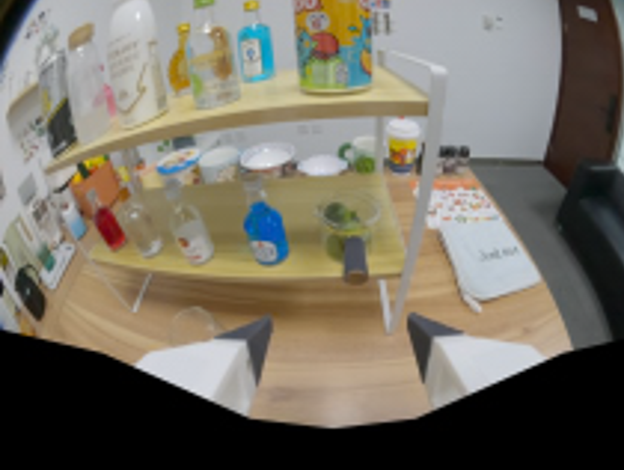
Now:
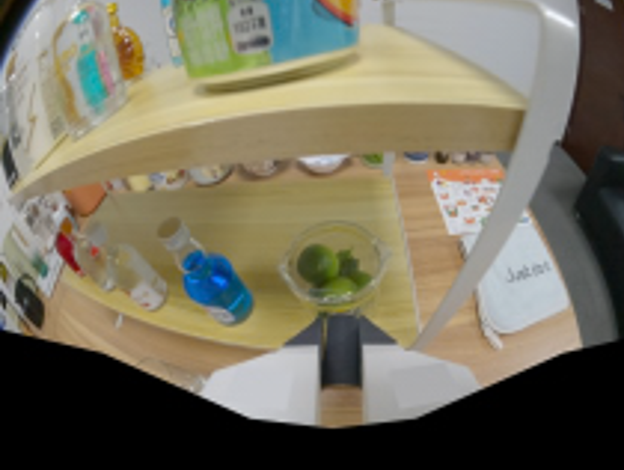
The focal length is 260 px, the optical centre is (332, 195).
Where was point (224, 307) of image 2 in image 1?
[273, 243]
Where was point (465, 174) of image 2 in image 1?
[442, 183]
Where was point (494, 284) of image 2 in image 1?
[468, 261]
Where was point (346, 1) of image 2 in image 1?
[369, 66]
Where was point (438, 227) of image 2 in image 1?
[420, 223]
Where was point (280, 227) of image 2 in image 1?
[303, 205]
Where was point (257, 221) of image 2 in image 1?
[284, 202]
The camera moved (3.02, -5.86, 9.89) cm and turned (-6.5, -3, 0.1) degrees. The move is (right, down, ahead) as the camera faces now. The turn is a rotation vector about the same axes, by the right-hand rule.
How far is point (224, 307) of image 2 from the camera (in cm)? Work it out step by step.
Match in image 1: (273, 243)
Lens distortion: too large to triangulate
Estimated depth ≈ 15.6 cm
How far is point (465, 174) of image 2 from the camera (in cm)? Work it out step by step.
Match in image 1: (442, 183)
Lens distortion: too large to triangulate
Estimated depth ≈ 54.0 cm
